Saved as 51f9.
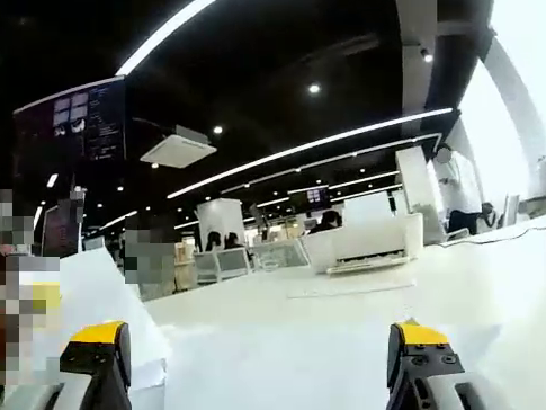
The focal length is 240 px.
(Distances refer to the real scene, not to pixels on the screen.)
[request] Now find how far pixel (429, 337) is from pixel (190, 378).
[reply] 22.6 centimeters.
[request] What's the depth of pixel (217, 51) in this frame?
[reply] 210.8 centimeters.
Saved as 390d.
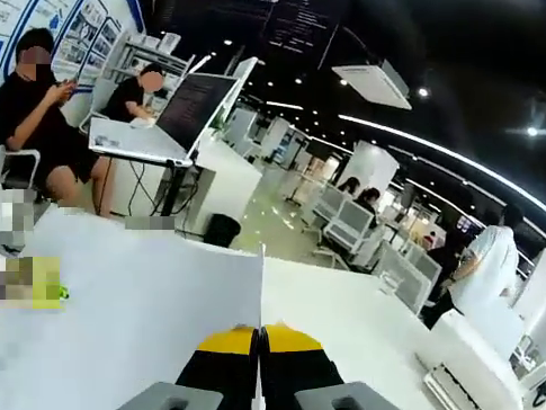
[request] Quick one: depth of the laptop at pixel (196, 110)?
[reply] 58.3 centimeters.
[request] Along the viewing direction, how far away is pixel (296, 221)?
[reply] 435.6 centimeters.
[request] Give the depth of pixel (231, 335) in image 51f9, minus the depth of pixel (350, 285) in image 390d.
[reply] -42.3 centimeters.
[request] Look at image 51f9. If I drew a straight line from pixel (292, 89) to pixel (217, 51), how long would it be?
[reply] 118.3 centimeters.
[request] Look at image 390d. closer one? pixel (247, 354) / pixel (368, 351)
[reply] Pixel (247, 354).
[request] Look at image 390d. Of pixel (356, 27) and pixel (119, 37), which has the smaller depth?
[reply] Pixel (356, 27).
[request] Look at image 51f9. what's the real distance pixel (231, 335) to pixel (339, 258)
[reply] 55.4 centimeters.
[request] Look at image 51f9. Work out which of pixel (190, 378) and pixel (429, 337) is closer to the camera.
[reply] Pixel (429, 337).
